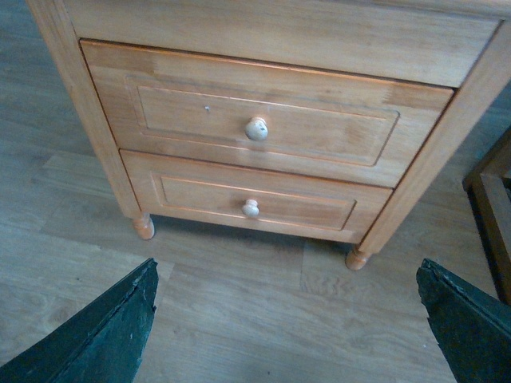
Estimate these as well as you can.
How far in front of the tool tip does the scuffed knob at (256, 129) sit along the approach axis, ignoring sideways offset?
Around 10.1 inches

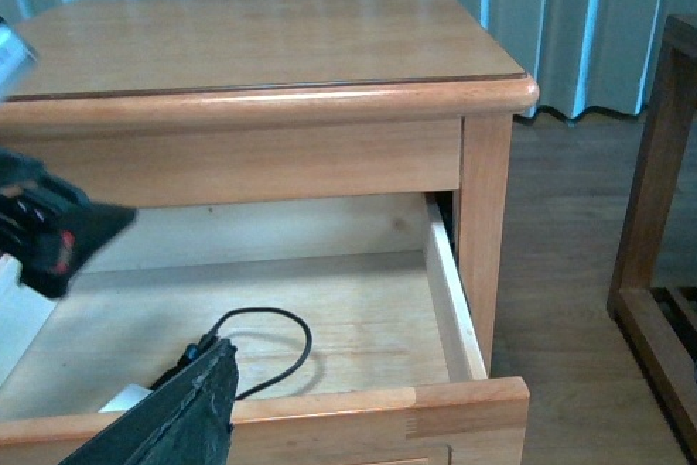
How far in front of the tool tip does the drawer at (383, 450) sit along the approach axis, ignoring sideways offset?
Around 4.4 inches

